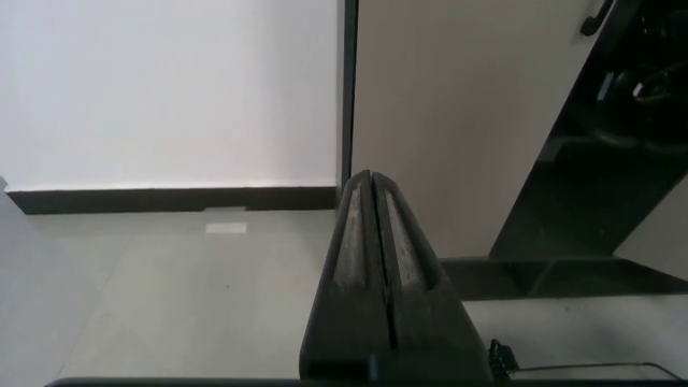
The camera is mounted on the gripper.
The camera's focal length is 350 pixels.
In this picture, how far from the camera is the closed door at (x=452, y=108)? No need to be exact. 12 inches
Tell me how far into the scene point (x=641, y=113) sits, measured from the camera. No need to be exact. 12 inches
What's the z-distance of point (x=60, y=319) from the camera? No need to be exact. 19 inches
